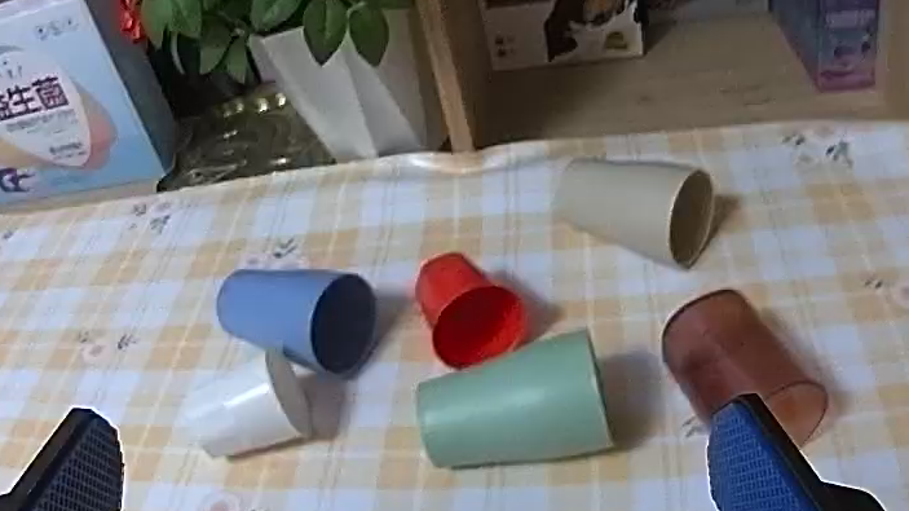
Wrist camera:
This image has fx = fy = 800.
**Question:** Making a two-panel strip of the green cup seen at <524, 408> and the blue cup seen at <316, 320> arranged as they are in the photo, which panel goes on the left, the blue cup seen at <316, 320> or the green cup seen at <524, 408>?
**Answer:** The blue cup.

**Question:** Stitching this image onto the left end of a panorama, would the white cup seen at <251, 408> sit nearer the stitch line than the far edge?
**Answer:** No.

**Question:** In a mirror-image copy of this picture, where would the green cup seen at <524, 408> be relative to the white cup seen at <251, 408>: right or left?
**Answer:** Left.

**Question:** Suppose someone exchanges the positions of the blue cup seen at <316, 320> and the red cup seen at <473, 315>; where would the blue cup seen at <316, 320> sit relative to the red cup seen at <473, 315> in the photo, left or right?
**Answer:** Right.

**Question:** If your eyes travel up the frame, which of the white cup seen at <251, 408> or the red cup seen at <473, 315> is the final one they meet?
**Answer:** The red cup.

